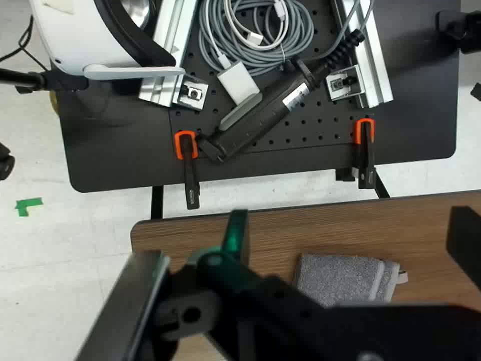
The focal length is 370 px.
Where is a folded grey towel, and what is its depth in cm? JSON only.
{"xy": [343, 276], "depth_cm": 61.8}
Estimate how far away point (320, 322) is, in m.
0.080
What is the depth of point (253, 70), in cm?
52.1
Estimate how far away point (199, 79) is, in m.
0.510
